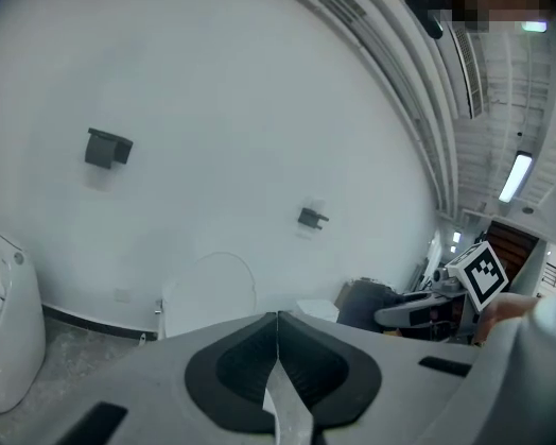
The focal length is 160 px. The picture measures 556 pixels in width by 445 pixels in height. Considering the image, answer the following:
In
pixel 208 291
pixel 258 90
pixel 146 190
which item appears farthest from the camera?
pixel 258 90

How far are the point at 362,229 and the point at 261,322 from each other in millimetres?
1562

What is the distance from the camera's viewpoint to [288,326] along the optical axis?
8.8cm

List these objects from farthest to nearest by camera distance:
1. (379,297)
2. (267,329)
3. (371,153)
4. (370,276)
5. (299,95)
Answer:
(370,276) > (371,153) > (299,95) > (379,297) > (267,329)

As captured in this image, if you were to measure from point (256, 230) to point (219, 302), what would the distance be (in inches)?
17.99

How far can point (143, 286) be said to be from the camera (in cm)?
64.9

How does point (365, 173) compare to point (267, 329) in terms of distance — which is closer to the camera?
point (267, 329)

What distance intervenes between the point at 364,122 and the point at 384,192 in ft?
2.404

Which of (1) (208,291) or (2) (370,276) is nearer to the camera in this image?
(1) (208,291)

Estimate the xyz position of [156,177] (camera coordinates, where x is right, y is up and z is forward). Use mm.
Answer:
(-536, 207, 600)

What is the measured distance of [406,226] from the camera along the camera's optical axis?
203.8 cm

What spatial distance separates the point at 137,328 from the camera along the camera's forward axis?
0.648m

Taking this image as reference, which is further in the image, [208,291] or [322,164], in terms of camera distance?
[322,164]

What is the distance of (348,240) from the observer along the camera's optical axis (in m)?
1.356

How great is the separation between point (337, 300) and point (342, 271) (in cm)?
36.0

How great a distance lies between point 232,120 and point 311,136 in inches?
19.03

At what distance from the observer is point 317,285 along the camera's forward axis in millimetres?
1306

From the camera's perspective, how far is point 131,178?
543 mm

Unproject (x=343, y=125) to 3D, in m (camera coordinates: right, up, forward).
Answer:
(0.469, 0.698, 1.031)

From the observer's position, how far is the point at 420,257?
3064 millimetres

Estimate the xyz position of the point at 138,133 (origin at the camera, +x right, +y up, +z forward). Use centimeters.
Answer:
(-59.3, 39.8, 51.1)

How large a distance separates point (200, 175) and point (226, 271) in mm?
462

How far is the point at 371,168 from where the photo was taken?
1294 mm
